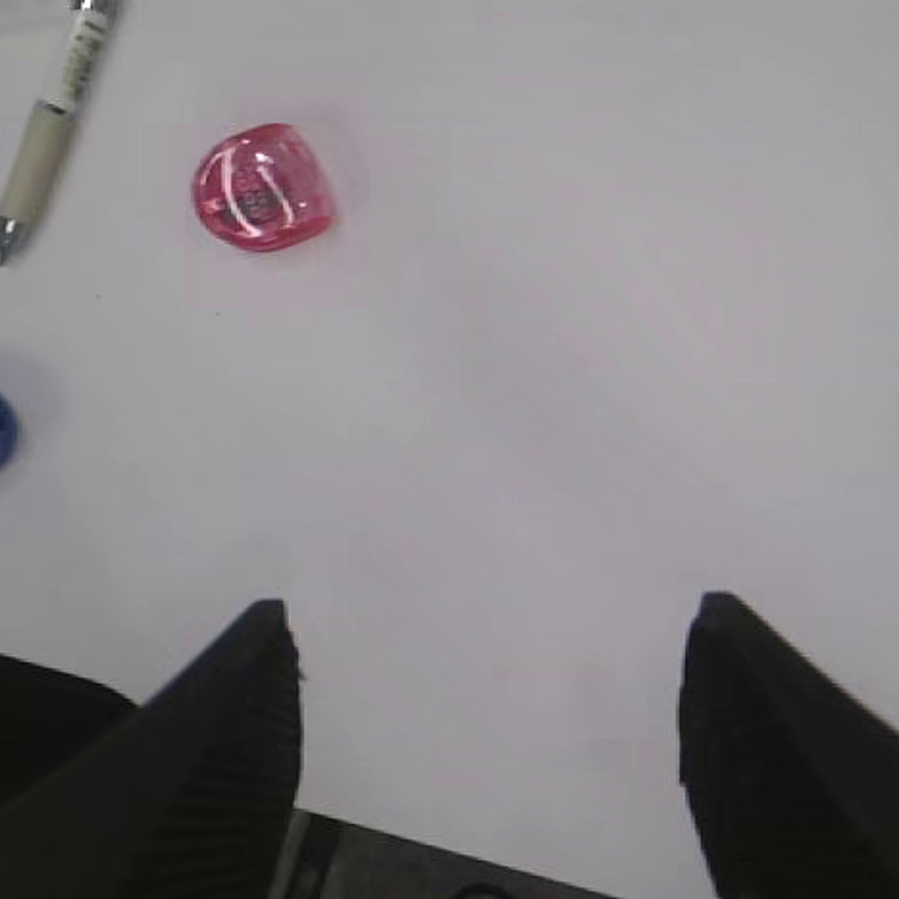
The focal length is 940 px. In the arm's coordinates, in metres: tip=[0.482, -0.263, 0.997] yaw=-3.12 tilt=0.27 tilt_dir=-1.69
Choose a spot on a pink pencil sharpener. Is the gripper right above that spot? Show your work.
Pink pencil sharpener: at (264, 197)
Going straight down, the gripper lands at: (452, 401)
Error right in the image ≈ -0.060 m
Error up in the image ≈ 0.068 m
Image right, in the arm's axes = (cos(yaw), sin(yaw)) = (cos(-3.12), sin(-3.12)) = (-1.000, -0.022)
Image up, in the arm's axes = (-sin(yaw), cos(yaw)) = (0.022, -1.000)
Move = error right × image right + error up × image up = -0.060 × (-1.000, -0.022) + 0.068 × (0.022, -1.000) = (0.061, -0.067) m
Target = tip + move = (0.482, -0.263) + (0.061, -0.067) = (0.543, -0.330) m
Length of the move = √(0.061² + (-0.067)²) = 0.091 m
Lined up (within 0.02 m)? 0.091 ≥ 0.02, so no
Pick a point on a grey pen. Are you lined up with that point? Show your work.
Grey pen: at (51, 129)
Going straight down, the gripper lands at: (452, 401)
Error right in the image ≈ -0.127 m
Error up in the image ≈ 0.090 m
Image right, in the arm's axes = (cos(yaw), sin(yaw)) = (cos(-3.12), sin(-3.12)) = (-1.000, -0.022)
Image up, in the arm's axes = (-sin(yaw), cos(yaw)) = (0.022, -1.000)
Move = error right × image right + error up × image up = -0.127 × (-1.000, -0.022) + 0.090 × (0.022, -1.000) = (0.129, -0.087) m
Target = tip + move = (0.482, -0.263) + (0.129, -0.087) = (0.611, -0.350) m
Length of the move = √(0.129² + (-0.087)²) = 0.156 m
Lined up (within 0.02 m)? 0.156 ≥ 0.02, so no
